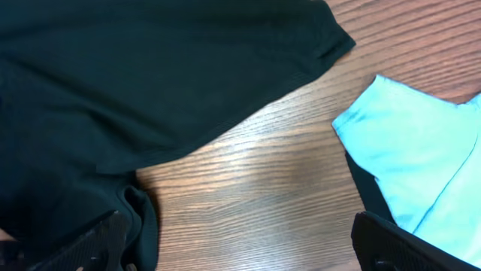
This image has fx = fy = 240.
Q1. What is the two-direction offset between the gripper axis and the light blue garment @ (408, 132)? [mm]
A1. right by 174 mm; down by 31 mm

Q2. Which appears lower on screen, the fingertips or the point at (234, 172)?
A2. the fingertips

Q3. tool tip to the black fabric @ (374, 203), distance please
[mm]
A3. ~227 mm

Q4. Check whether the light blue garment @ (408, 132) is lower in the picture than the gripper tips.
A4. no

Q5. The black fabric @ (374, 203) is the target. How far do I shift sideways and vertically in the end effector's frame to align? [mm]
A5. right by 147 mm; down by 106 mm

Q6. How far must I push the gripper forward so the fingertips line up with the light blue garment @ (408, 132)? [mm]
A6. ~157 mm

